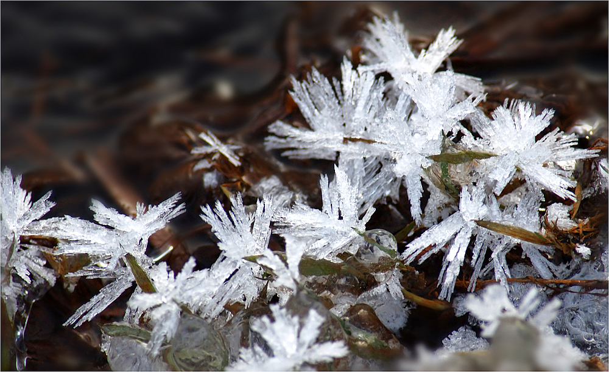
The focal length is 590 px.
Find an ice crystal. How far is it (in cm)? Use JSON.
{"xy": [112, 247], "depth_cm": 9.1}
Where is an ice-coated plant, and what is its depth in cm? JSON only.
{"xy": [326, 220], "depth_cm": 8.9}
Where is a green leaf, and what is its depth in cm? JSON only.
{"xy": [515, 232], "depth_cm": 8.8}
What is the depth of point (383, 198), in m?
0.10
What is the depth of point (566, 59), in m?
0.12
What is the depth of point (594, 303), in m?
0.09
